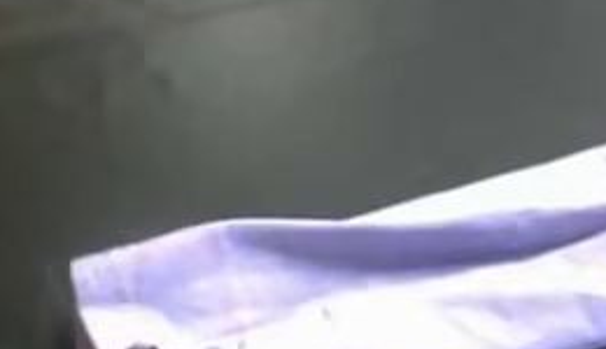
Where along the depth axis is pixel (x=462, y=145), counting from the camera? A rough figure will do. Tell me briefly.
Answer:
In camera coordinates, pixel (x=462, y=145) has a depth of 35 centimetres.
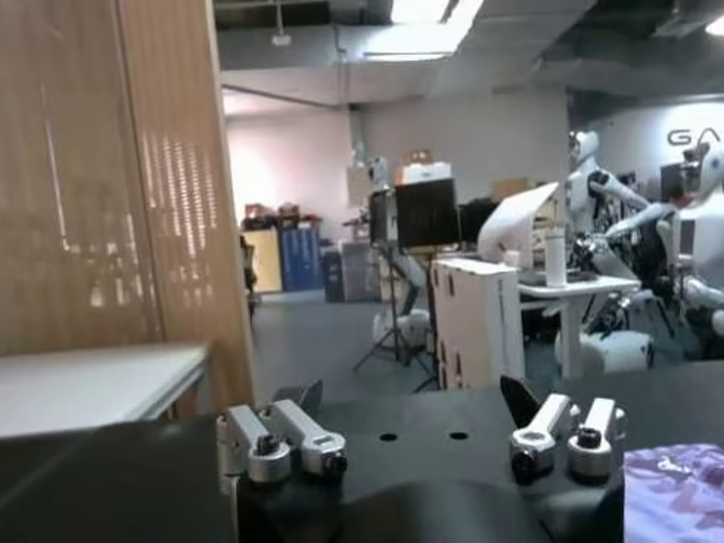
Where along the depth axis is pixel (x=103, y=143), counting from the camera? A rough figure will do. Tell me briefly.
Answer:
In camera coordinates, pixel (x=103, y=143) has a depth of 143 centimetres.
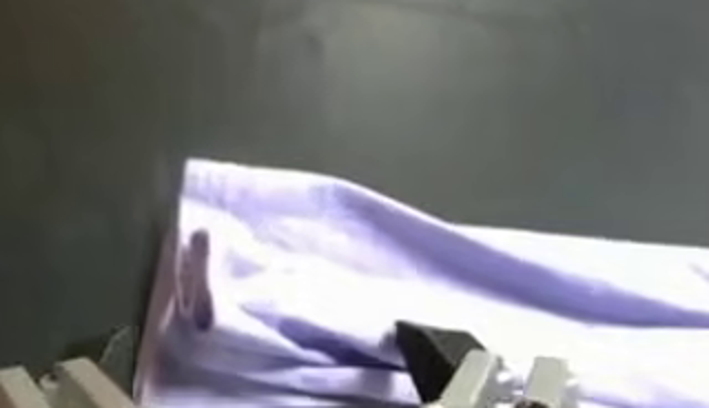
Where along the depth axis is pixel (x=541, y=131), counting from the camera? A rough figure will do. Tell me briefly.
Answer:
In camera coordinates, pixel (x=541, y=131) has a depth of 39 centimetres.
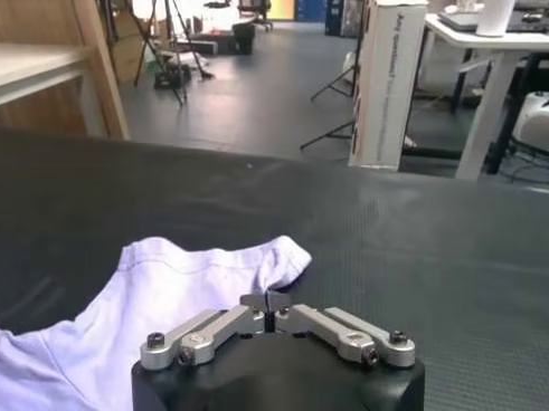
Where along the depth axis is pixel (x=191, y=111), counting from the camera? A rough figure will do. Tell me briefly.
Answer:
In camera coordinates, pixel (x=191, y=111) has a depth of 298 centimetres.
